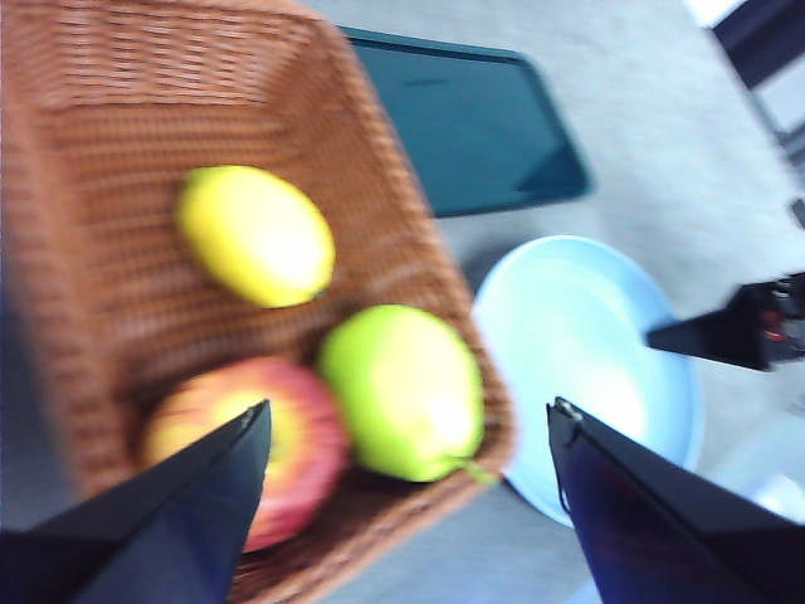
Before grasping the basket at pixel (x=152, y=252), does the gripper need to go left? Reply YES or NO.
YES
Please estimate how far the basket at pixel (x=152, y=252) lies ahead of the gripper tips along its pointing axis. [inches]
about 6.7 inches
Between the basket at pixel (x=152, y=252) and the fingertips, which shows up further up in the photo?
the basket at pixel (x=152, y=252)
